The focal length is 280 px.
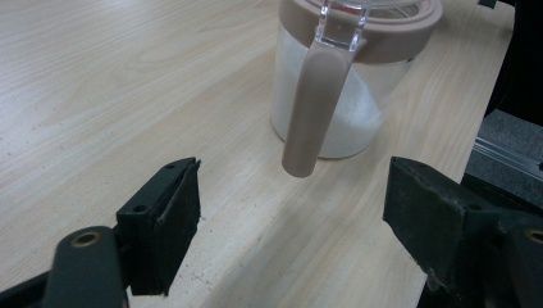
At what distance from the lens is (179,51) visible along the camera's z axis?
24.9cm

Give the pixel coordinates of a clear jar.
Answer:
(346, 96)

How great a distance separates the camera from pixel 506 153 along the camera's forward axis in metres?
1.018

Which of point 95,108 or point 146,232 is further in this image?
point 95,108

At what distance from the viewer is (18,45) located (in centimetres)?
23.2

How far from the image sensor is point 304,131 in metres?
0.128

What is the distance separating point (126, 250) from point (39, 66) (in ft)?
0.763

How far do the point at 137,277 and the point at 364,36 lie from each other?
0.118m

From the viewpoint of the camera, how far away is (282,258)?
0.145 metres

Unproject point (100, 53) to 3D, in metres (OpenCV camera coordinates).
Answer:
(-0.147, -0.087, 0.237)

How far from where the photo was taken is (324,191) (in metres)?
0.173

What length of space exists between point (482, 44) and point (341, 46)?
30.7 centimetres

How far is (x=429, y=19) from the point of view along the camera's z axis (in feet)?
0.396

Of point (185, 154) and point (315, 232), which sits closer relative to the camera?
point (315, 232)

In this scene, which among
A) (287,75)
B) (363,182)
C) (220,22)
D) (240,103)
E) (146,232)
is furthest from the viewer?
(220,22)

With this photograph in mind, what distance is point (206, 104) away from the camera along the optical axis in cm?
21.0

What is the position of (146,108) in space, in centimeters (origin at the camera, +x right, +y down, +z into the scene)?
(-9.1, -3.3, 20.2)

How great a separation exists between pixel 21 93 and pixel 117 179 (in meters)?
0.112
